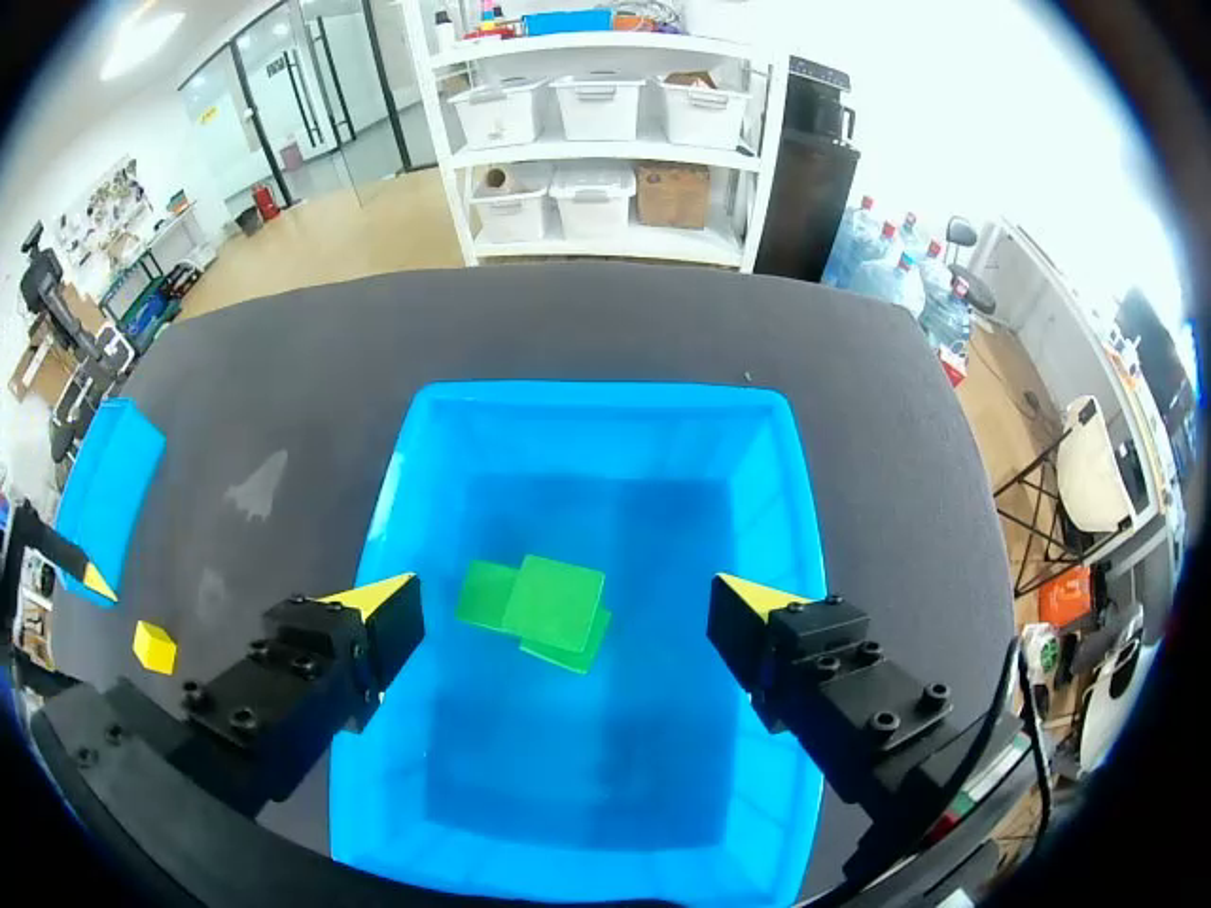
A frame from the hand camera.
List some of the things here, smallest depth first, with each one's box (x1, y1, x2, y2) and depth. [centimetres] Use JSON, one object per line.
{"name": "green block", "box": [520, 607, 611, 673], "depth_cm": 16.4}
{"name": "green block", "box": [456, 560, 518, 632], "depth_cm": 17.2}
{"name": "large water bottle", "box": [851, 252, 925, 320], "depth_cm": 88.8}
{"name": "white storage bin", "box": [450, 78, 547, 148], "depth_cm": 93.3}
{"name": "white shelf", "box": [450, 125, 761, 172], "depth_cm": 99.0}
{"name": "large water bottle", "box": [821, 197, 880, 288], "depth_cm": 104.5}
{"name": "white storage bin", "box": [551, 163, 636, 240], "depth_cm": 119.7}
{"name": "cardboard box", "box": [638, 163, 710, 229], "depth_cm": 125.0}
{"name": "white storage bin", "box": [469, 172, 551, 244], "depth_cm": 126.7}
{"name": "white shelf", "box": [475, 214, 744, 269], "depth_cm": 131.9}

